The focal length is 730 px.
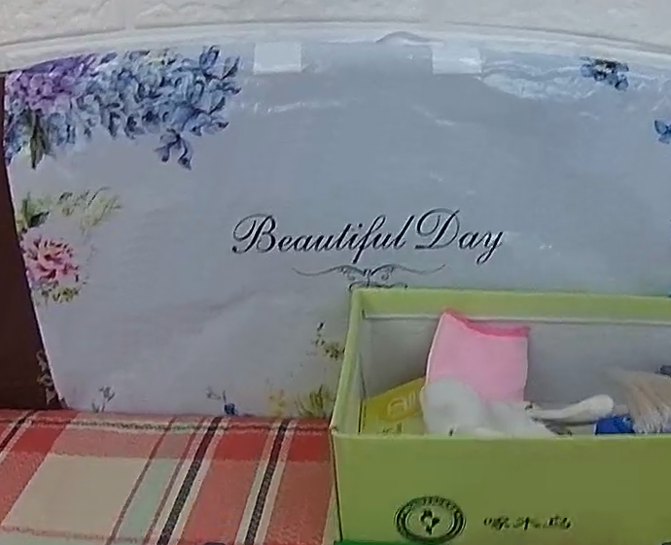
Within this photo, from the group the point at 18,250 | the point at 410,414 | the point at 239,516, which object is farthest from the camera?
the point at 18,250

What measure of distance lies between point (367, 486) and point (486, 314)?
0.17 m

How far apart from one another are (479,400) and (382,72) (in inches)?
8.12

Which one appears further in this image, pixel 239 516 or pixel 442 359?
pixel 442 359

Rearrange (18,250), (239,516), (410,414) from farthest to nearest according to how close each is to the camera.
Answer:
(18,250) > (410,414) > (239,516)

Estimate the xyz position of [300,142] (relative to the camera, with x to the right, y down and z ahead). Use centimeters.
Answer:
(-2.2, -8.0, 44.2)

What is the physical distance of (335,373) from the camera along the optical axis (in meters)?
0.50

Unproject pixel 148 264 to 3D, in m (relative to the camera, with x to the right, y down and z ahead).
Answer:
(-0.126, -0.007, 0.477)

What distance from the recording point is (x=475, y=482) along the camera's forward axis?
0.33m

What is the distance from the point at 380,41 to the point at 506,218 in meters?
0.14

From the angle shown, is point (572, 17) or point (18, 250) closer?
point (572, 17)

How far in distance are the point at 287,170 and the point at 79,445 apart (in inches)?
9.26

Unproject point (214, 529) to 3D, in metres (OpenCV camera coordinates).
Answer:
(-0.072, 0.145, 0.393)

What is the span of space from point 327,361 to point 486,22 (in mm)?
250

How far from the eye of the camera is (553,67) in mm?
416

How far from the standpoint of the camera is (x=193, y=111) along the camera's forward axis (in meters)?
0.44

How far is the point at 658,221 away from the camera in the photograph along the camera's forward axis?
1.440 ft

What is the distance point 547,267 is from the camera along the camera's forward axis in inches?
17.99

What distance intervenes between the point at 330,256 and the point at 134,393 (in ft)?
0.60

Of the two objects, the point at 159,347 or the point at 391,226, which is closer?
the point at 391,226

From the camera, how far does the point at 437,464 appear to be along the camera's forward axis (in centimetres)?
33.1

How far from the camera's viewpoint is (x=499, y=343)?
0.46m

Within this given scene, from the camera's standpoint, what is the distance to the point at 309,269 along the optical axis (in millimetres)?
472
